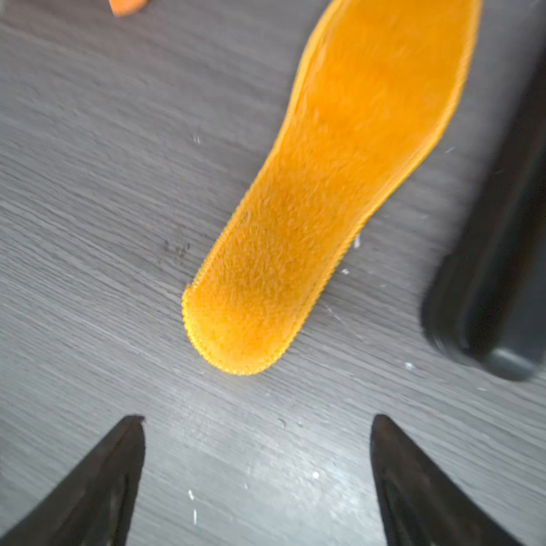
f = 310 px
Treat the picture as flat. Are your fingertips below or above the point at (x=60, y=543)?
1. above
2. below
1. above
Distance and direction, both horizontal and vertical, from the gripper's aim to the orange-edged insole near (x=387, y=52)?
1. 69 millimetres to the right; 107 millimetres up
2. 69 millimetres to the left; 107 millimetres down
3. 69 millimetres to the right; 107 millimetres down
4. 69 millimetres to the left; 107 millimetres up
1. 69 millimetres to the right; 107 millimetres up
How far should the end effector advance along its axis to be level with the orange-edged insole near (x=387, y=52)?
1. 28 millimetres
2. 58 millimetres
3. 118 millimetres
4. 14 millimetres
3. 118 millimetres
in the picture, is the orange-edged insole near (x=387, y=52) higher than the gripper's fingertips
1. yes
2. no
1. yes
